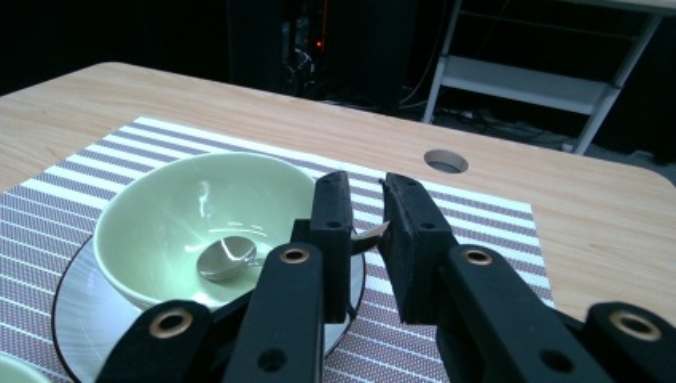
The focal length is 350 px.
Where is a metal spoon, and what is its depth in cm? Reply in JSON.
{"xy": [224, 257], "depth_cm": 21.4}
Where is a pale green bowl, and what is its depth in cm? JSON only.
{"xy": [161, 201], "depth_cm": 21.7}
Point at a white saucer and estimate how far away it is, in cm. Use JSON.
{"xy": [75, 308], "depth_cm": 19.0}
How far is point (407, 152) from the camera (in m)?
0.400
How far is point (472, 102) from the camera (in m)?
2.030
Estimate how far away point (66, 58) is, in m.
1.055
